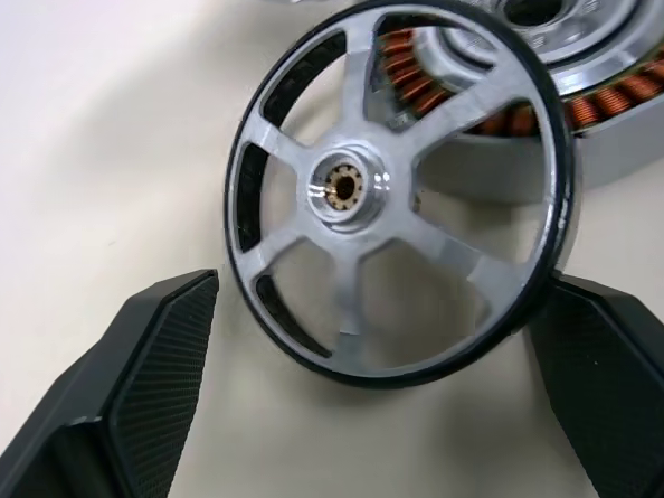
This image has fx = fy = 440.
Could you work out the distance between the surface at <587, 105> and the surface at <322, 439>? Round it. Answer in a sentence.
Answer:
The estimated distance from the surface at <322, 439> to the surface at <587, 105> is 9 cm.
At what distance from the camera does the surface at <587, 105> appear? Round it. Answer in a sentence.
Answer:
The distance between the lens and the surface at <587, 105> is 9 cm.
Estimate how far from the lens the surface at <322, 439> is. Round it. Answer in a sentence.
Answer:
The depth of the surface at <322, 439> is 10 cm.
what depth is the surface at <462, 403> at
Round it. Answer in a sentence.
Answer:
The distance from the camera to the surface at <462, 403> is 10 cm.
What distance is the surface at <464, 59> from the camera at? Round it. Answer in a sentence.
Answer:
Relative to the camera, the surface at <464, 59> sits at a depth of 10 cm.
